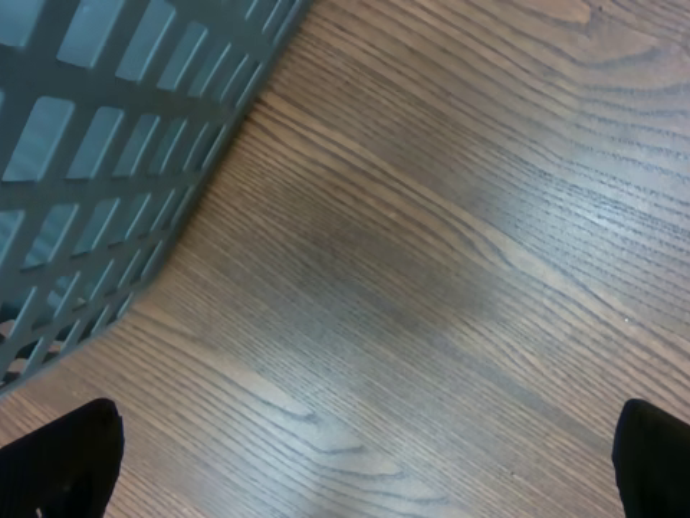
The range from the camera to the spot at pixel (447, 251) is 10.8 inches.
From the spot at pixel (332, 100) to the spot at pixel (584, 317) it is 7.6 inches.
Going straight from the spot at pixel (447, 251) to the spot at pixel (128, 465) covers 11.2 inches.
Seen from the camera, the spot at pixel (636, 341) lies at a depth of 10.2 inches.
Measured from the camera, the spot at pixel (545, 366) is 10.8 inches away.
